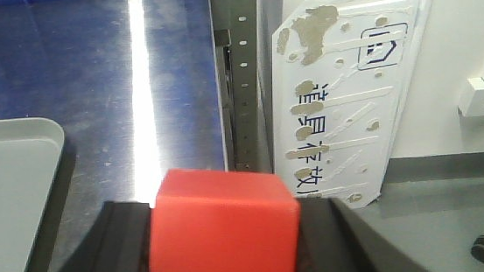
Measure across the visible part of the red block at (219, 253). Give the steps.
True span ≈ 3.0 cm
Edges: (151, 251), (294, 256)
Span in the image = √((294 - 151)² + (256 - 251)²) = 143 px
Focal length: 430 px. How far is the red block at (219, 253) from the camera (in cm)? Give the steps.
Distance from the camera = focal length × true span / span in the image = 430 × 3.0 / 143 = 9.0 cm
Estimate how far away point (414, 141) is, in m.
1.09
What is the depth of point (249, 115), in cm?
93.0
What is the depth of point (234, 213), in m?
0.09
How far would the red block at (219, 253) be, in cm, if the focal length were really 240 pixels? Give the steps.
Distance from the camera = focal length × true span / span in the image = 240 × 3.0 / 143 = 5.0 cm
